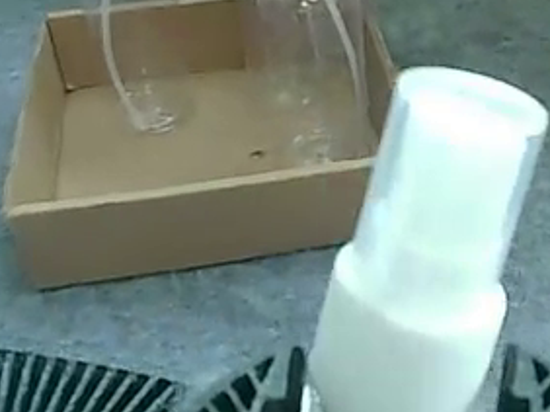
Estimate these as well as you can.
**Question:** Could you estimate how far the point at x=289, y=137 is from the camera? Round it.
**Answer:** 39 centimetres.

**Question:** Could you estimate how far the point at x=435, y=233 is from the camera? Round it.
**Answer:** 10 centimetres.

**Question:** Could you estimate how far the point at x=90, y=206 is from the camera? Round it.
**Answer:** 33 centimetres.

**Question:** Could you estimate how far the point at x=432, y=182 is from the camera? Round it.
**Answer:** 10 centimetres.

**Question:** Could you estimate how far the point at x=78, y=266 is from the camera? Round it.
**Answer:** 34 centimetres.

**Question:** Could you estimate how far the point at x=94, y=143 is from the camera? Round it.
**Answer:** 40 centimetres.

**Question:** The point at x=90, y=206 from the point at x=94, y=143, distance? Round it.
**Answer:** 8 centimetres.

**Question:** Measure how far the point at x=78, y=266 and the point at x=289, y=137 are from each other. Round it.
**Answer:** 11 centimetres.

